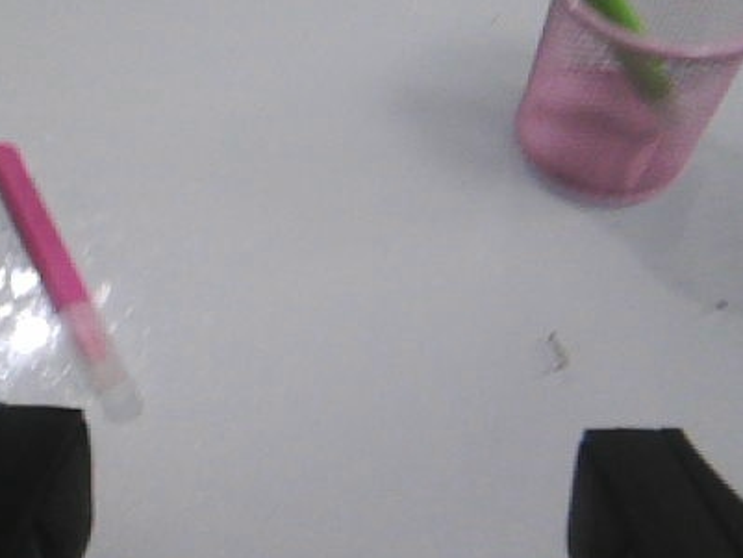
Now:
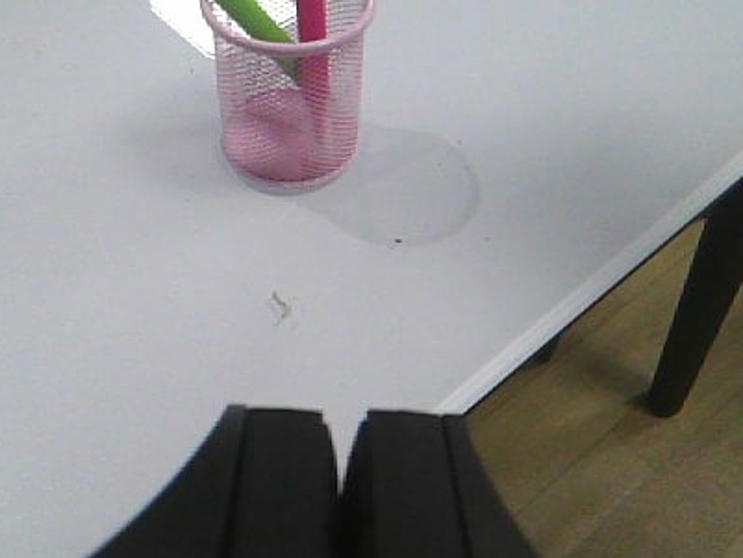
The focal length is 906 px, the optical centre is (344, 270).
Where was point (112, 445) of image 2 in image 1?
[330, 480]
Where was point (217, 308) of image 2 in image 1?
[480, 335]
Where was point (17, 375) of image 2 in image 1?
[238, 359]
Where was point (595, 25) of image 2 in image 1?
out of view
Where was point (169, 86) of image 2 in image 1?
[466, 33]
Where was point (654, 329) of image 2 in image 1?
out of view
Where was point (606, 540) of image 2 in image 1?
out of view
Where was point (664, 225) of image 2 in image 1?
out of view
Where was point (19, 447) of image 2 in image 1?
[226, 452]
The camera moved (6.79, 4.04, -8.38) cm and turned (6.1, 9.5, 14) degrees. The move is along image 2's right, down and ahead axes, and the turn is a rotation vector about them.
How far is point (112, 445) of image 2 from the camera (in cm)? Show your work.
Same point in image 1: (330, 480)
Lens distortion: small
Without the rotation = (330, 480) rotated by (-6.1, -9.5, -14) degrees = (243, 603)
Shift in y = 603 − 445 = 158 px
Pixels from centre = 603 − 270 = 333 px
Depth = (focal length × move down − pixels from centre × move ahead) / shift = (906 × 4.04 − 333 × (-8.38)) / 158 = (3660.24 − (-2790.54)) / 158 = 6450.78 / 158 = 40.8 cm
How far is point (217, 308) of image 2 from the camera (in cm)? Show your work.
Same point in image 1: (480, 335)
Lens distortion: small
Without the rotation = (480, 335) rotated by (-6.1, -9.5, -14) degrees = (354, 414)
Shift in x = 354 − 217 = 137 px
Pixels from centre = 354 − 344 = 10 px
Depth = (focal length × move right − pixels from centre × move ahead) / shift = (906 × 6.79 − 10 × (-8.38)) / 137 = (6151.74 − (-83.8)) / 137 = 6235.54 / 137 = 45.5 cm
